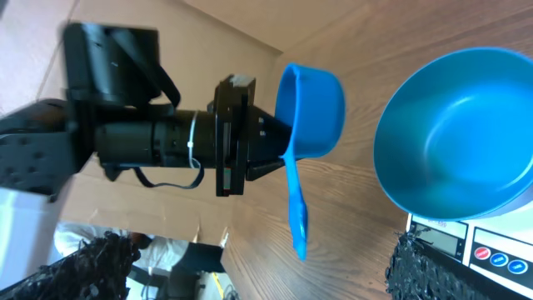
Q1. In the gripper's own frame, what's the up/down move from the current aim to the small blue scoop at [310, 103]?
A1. 1.6 cm up

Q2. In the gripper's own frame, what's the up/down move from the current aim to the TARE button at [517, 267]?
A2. 12.8 cm down

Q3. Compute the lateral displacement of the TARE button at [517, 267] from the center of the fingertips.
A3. 23.0 cm to the right

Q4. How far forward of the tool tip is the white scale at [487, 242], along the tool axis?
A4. roughly 13.4 cm

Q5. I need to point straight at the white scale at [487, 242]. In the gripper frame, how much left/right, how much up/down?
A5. 22.2 cm to the right, 12.5 cm down

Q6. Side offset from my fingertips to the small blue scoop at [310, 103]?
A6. 3.5 cm to the right

